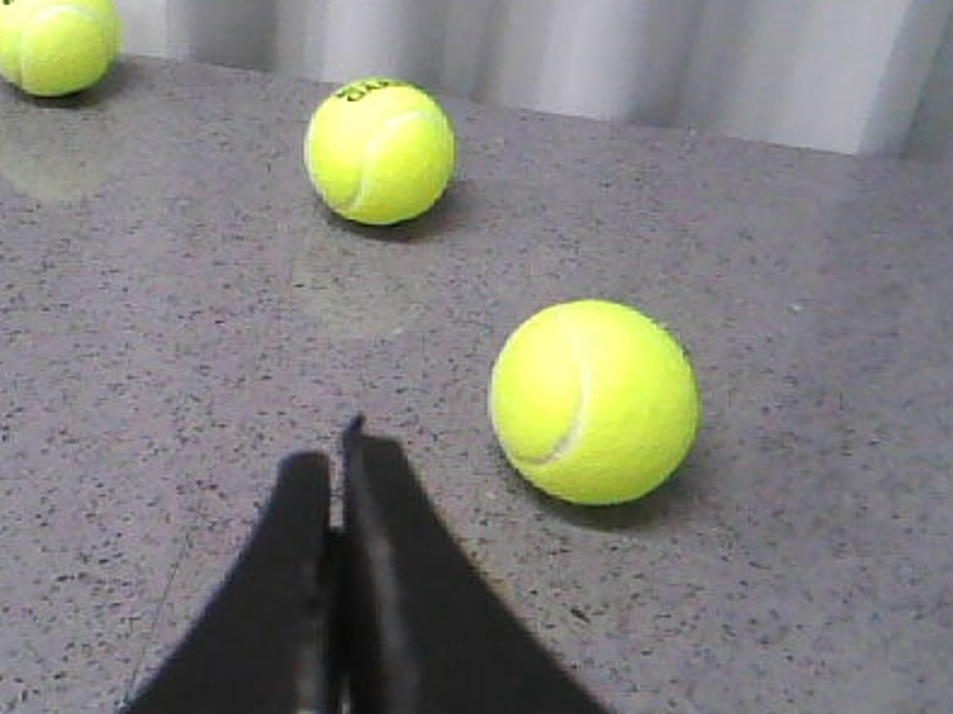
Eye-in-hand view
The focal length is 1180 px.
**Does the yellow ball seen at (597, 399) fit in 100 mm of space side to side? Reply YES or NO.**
YES

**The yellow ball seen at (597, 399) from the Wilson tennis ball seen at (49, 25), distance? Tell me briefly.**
354 mm or so.

